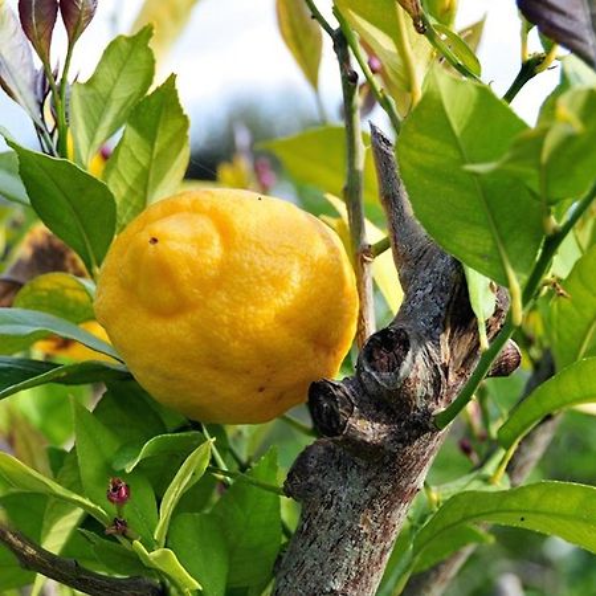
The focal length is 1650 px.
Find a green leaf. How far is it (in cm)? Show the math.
Location: (466, 195)
Edges: (432, 70), (511, 288)
Apparent size = sqrt((511 - 432)^2 + (288 - 70)^2) = 232 px
Real size ≈ 6.2 cm
Distance = focal length * real size / apparent size = 1650 * 6.2 / 232 = 44.1 cm
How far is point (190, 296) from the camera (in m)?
0.492
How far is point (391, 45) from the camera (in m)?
0.533
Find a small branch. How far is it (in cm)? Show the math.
Location: (368, 72)
Edges: (334, 7), (399, 130)
Apparent size = sqrt((399 - 334)^2 + (130 - 7)^2) = 139 px
Real size ≈ 4.5 cm
Distance = focal length * real size / apparent size = 1650 * 4.5 / 139 = 53.4 cm
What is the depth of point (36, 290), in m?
0.626
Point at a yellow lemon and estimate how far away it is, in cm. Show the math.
Location: (228, 303)
Edges: (98, 282), (355, 322)
Apparent size = sqrt((355 - 98)^2 + (322 - 282)^2) = 260 px
Real size ≈ 7.9 cm
Distance = focal length * real size / apparent size = 1650 * 7.9 / 260 = 50.1 cm
